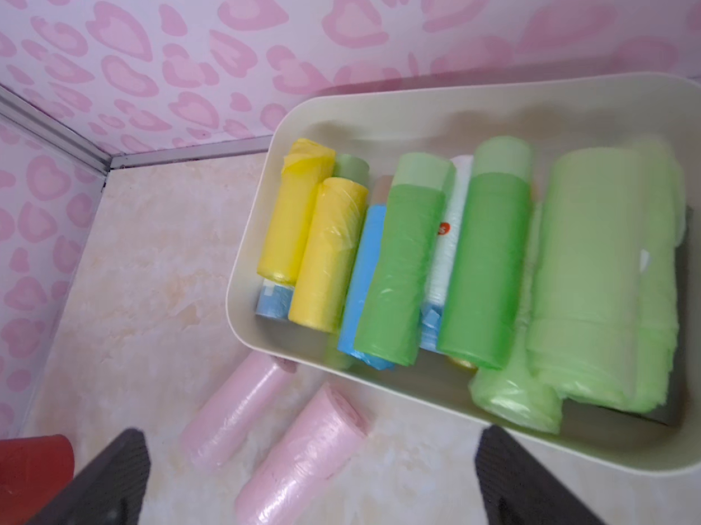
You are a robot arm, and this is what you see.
(1) What's the depth to the green roll @ (487, 272)? I need it in mm.
Solution: 245 mm
(2) Which has the lower depth value, the storage box @ (565, 116) or the red cup @ (20, 470)?
Solution: The storage box
(3) How much distance lies between the green roll @ (487, 272) and the storage box @ (565, 116), point to point? I need it in mm.
Solution: 178 mm
